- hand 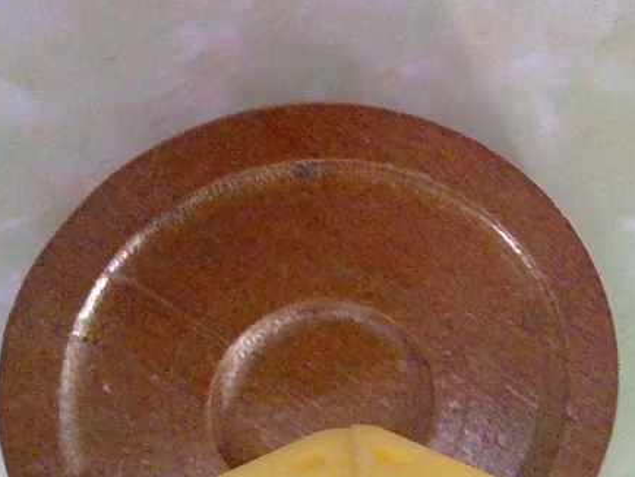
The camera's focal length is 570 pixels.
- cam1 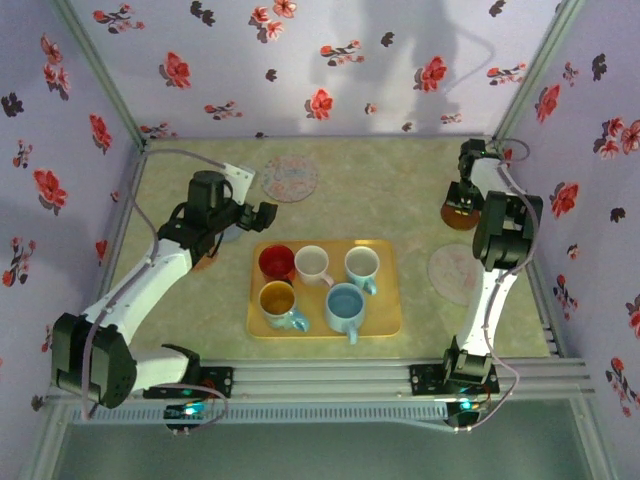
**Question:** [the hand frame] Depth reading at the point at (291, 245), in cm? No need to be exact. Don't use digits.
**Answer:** ten centimetres

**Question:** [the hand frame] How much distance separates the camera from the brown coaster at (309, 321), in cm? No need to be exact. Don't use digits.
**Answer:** ten centimetres

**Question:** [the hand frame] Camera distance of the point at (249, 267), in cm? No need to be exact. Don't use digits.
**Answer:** ten centimetres

